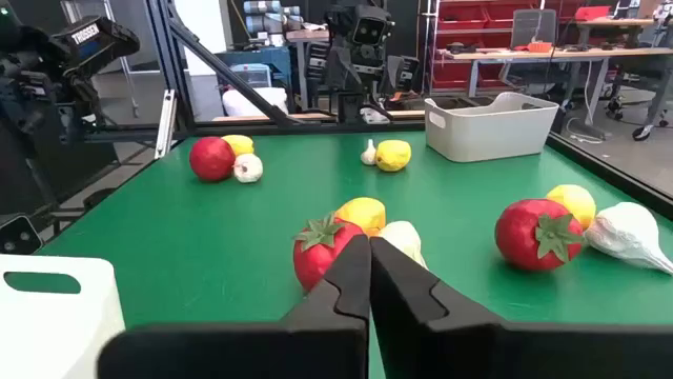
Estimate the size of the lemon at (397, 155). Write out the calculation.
True span ~ 5.4 cm
Edge pixels: (375, 155), (410, 155)
Span in pixels = 410 - 375 = 35 px
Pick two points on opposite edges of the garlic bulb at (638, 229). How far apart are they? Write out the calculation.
True span ~ 5.0 cm
Edge pixels: (625, 260), (647, 210)
Span in pixels = sqrt((647 - 625)**2 + (260 - 210)**2) = 55 px
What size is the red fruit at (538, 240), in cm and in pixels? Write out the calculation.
True span ~ 6.2 cm
Edge pixels: (538, 199), (538, 270)
Span in pixels = 270 - 199 = 71 px
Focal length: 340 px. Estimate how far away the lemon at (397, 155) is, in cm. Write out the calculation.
Distance = focal length * true span / span in pixels = 340 * 5.4 / 35 = 52.5 cm
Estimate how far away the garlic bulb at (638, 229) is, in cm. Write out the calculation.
Distance = focal length * true span / span in pixels = 340 * 5.0 / 55 = 30.9 cm
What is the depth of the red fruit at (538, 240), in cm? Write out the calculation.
Distance = focal length * true span / span in pixels = 340 * 6.2 / 71 = 29.7 cm
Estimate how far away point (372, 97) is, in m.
0.73
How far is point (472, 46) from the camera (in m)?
3.29
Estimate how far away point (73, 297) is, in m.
0.23
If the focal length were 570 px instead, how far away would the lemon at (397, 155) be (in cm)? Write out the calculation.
Distance = focal length * true span / span in pixels = 570 * 5.4 / 35 = 87.9 cm
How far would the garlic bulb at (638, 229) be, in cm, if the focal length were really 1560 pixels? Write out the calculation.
Distance = focal length * true span / span in pixels = 1560 * 5.0 / 55 = 141.8 cm
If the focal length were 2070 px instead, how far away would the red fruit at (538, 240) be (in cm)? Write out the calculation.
Distance = focal length * true span / span in pixels = 2070 * 6.2 / 71 = 180.8 cm
